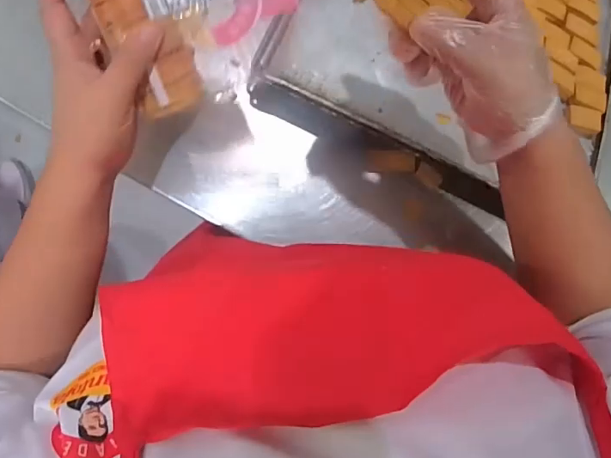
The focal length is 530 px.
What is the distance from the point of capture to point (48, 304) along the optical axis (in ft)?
1.00

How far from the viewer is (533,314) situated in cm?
26.0

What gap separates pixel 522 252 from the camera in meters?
0.33

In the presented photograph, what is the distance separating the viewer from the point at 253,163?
43.3cm

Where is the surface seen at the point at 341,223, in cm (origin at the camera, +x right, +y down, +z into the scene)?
(2.9, -0.4, 43.2)

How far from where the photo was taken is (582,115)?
43.1 centimetres

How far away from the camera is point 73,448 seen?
0.21 metres

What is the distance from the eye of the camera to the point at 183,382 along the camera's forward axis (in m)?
0.23

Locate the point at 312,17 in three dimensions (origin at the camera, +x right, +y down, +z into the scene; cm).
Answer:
(0.8, -17.3, 41.0)

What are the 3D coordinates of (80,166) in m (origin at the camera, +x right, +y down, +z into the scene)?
(-0.130, -0.033, 0.284)

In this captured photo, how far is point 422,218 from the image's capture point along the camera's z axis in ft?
1.45

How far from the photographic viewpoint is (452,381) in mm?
231
